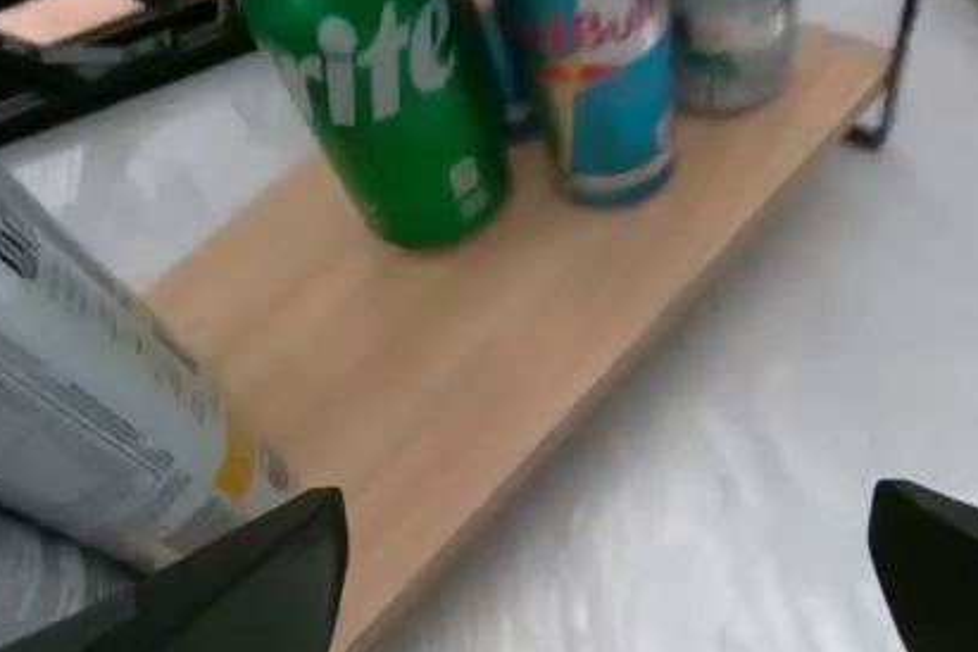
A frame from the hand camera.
For 'the gripper does not have the green can at (370, 34) on its ___ side' to be accurate in the camera view, which word goes in the blank, left or right? Answer: Right.
Is the blue-and-silver Red Bull can at (591, 17) the wrong answer to 'which is more to the right in this image, the blue-and-silver Red Bull can at (591, 17) or the green can at (370, 34)?' Answer: No.
